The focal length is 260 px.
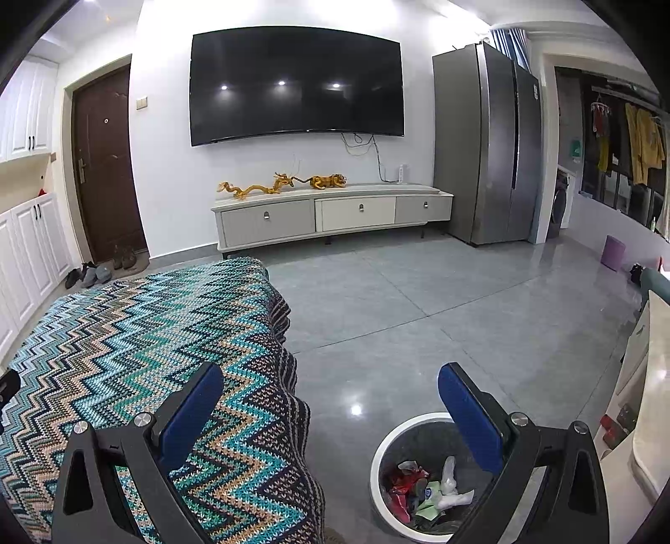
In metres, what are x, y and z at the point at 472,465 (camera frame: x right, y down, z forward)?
(0.280, 0.342, 0.364)

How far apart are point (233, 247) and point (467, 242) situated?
1790mm

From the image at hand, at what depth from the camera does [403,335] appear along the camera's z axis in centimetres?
100.6

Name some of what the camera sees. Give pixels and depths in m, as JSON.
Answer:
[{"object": "grey tiled floor", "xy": [419, 301], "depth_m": 1.213}, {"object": "low TV cabinet", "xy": [331, 214], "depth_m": 1.639}, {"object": "trash", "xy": [423, 488], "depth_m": 0.388}, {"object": "white-rimmed bin", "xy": [379, 460], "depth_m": 0.339}, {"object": "wall-mounted television", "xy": [297, 84], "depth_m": 1.301}, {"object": "grey refrigerator", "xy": [486, 142], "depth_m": 1.393}]

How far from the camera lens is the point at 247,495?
13.6 centimetres

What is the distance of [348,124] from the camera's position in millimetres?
1563

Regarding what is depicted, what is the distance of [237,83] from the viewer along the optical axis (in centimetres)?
116.4

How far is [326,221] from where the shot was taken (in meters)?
1.652

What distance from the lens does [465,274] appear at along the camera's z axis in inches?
57.26

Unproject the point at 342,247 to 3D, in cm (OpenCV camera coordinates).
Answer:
(8.2, -31.9, 182.5)

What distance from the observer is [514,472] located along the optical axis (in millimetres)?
43

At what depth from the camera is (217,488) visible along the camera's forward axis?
138 millimetres

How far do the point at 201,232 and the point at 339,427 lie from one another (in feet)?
5.252

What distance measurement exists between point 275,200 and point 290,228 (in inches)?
8.37

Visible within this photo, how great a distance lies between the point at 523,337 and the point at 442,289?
0.521 meters

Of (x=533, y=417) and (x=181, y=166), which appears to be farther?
(x=181, y=166)

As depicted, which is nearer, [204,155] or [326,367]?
[326,367]

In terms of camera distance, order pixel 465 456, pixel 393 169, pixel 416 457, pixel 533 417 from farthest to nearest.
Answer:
pixel 393 169, pixel 533 417, pixel 416 457, pixel 465 456
